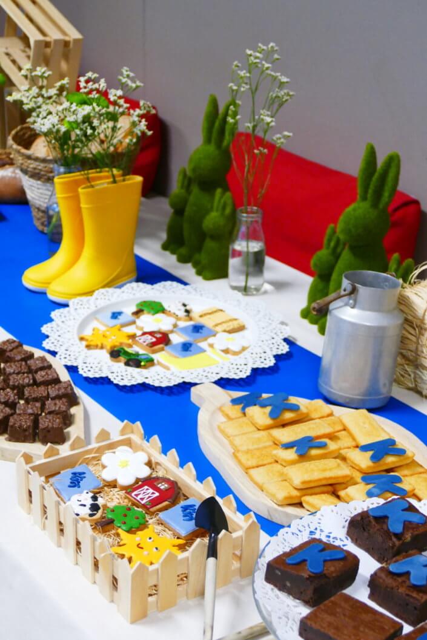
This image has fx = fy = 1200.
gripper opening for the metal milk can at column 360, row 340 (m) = 0.10
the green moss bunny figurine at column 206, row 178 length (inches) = 11
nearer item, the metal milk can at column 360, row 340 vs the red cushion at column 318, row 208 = metal milk can
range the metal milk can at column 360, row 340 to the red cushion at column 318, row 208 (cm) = 50
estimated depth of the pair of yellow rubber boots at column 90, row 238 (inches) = 75
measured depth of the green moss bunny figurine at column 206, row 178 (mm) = 1990
